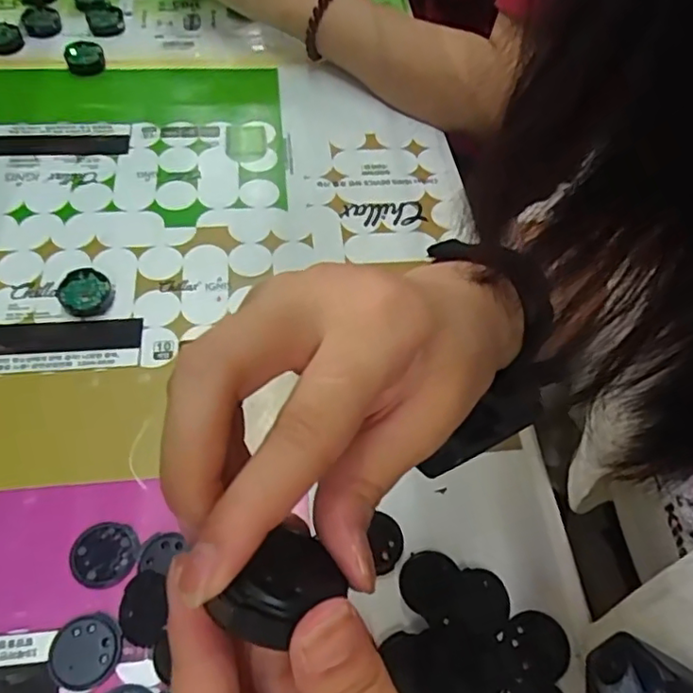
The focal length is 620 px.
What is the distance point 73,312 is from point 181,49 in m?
0.274

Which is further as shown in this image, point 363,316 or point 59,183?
point 59,183

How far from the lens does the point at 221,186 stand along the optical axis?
0.432 meters

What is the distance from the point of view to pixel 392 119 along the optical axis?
47.9cm

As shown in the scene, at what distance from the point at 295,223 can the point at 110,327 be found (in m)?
0.137

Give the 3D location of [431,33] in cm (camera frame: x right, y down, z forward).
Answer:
(6.6, -24.1, 47.8)

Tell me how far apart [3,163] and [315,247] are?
227 mm

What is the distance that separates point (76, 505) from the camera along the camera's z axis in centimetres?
30.5

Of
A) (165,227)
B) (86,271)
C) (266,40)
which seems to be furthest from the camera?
(266,40)

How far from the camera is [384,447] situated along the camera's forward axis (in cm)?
15.6

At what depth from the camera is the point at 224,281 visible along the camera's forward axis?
0.387 m

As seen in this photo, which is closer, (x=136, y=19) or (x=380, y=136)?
(x=380, y=136)

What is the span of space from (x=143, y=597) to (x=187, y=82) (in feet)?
1.255

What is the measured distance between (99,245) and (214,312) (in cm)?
9.4

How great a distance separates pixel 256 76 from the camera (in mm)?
504

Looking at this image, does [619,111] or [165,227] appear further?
[619,111]

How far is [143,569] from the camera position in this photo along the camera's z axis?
0.288 m

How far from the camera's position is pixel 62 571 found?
0.289 m

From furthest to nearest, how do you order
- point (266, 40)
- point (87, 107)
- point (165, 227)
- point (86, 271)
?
point (266, 40)
point (87, 107)
point (165, 227)
point (86, 271)

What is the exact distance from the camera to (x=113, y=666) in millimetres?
269

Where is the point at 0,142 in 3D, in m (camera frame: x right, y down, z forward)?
(-0.248, -0.146, 0.446)

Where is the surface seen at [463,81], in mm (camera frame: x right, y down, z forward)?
(90, -205, 481)

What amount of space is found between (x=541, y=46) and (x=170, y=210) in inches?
11.66
